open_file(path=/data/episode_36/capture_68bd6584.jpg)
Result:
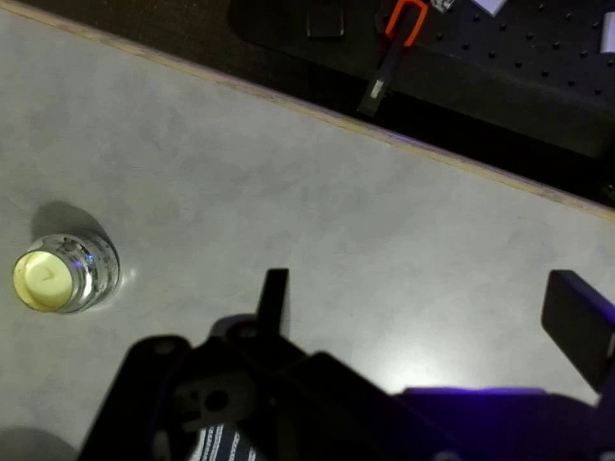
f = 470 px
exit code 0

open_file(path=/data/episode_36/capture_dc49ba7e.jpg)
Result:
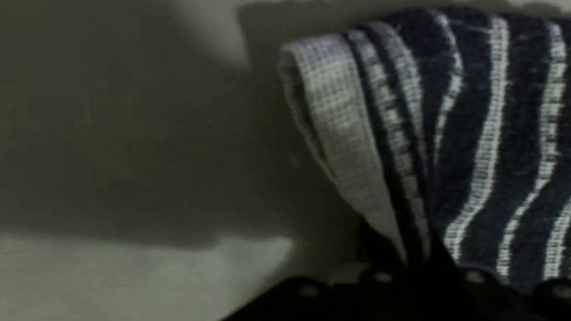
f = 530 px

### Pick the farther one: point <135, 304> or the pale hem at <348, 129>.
point <135, 304>

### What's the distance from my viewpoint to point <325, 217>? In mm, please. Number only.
171

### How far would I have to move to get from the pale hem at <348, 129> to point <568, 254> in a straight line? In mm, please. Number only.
98

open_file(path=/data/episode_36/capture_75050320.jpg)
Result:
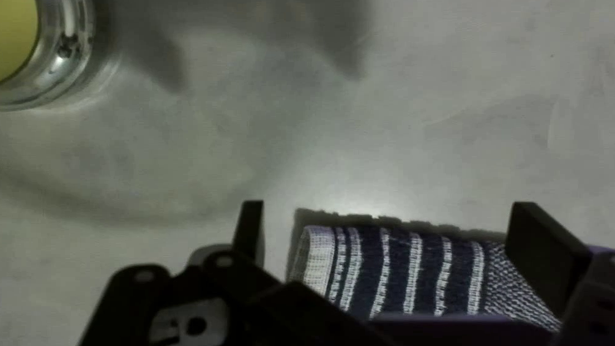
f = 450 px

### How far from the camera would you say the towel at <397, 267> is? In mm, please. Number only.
261

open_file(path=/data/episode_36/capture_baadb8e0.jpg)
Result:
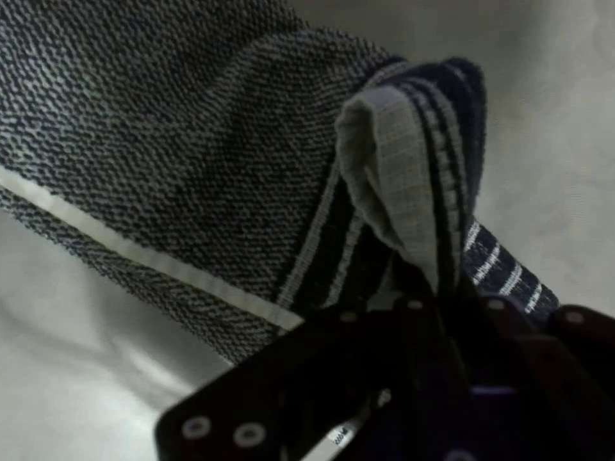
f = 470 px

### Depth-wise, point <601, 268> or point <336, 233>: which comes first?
point <336, 233>

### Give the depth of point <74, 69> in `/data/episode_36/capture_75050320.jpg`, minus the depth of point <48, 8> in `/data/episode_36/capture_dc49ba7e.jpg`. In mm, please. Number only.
42

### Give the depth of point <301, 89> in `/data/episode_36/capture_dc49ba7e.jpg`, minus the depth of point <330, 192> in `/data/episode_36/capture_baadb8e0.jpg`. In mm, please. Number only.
-34

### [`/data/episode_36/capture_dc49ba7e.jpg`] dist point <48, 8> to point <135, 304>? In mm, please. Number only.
88

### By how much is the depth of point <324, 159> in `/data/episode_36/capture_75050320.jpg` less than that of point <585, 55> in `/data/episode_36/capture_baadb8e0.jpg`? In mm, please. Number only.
56

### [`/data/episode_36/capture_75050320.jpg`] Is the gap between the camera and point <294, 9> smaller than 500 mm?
yes

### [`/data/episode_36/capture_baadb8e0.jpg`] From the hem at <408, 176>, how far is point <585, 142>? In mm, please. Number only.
236

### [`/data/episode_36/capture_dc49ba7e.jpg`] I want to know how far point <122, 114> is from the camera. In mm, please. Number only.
149

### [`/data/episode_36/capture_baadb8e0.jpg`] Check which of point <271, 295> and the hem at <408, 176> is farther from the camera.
point <271, 295>

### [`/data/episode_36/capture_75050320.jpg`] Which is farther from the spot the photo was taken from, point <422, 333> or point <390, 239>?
point <390, 239>

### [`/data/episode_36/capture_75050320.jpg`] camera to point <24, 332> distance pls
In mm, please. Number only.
255

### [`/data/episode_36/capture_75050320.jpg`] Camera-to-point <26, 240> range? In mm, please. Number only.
240

